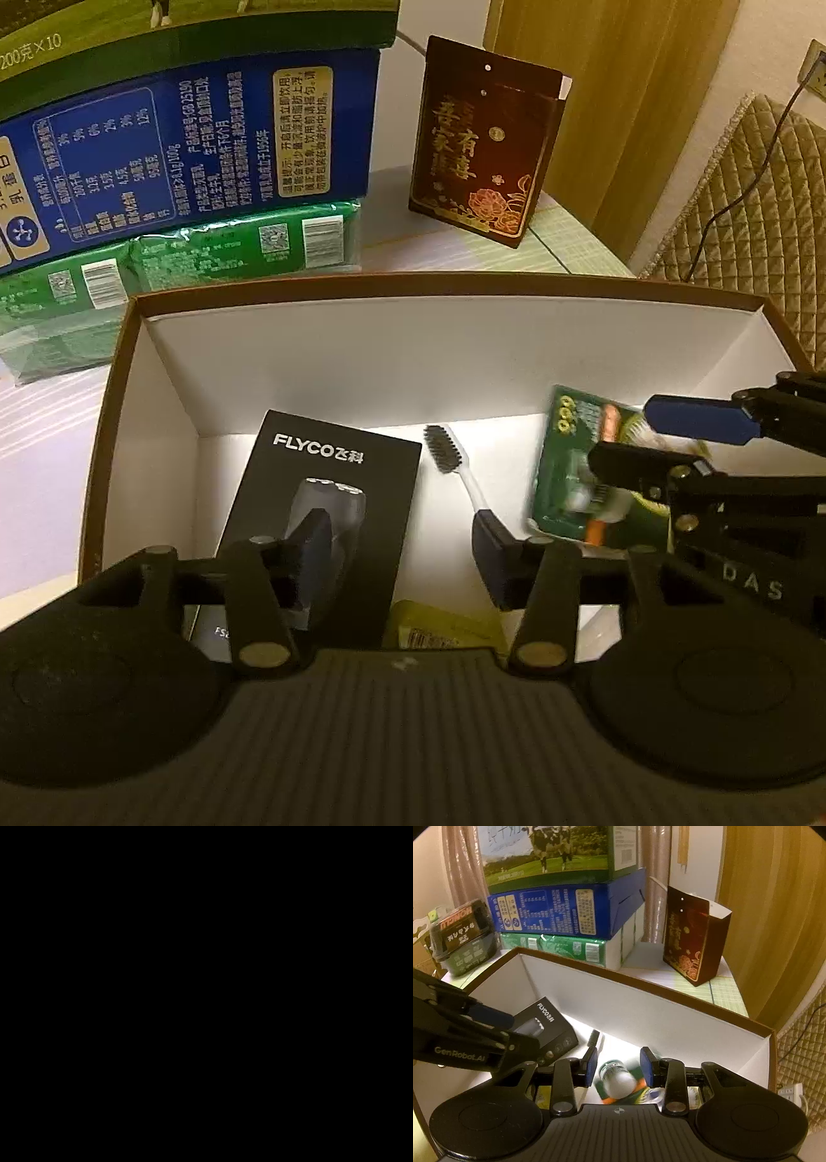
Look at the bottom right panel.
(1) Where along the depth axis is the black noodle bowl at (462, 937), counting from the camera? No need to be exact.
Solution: ~34 centimeters.
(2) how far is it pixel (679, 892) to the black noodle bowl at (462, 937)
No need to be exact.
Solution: ~50 centimeters.
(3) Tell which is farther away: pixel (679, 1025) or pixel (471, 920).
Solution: Pixel (471, 920).
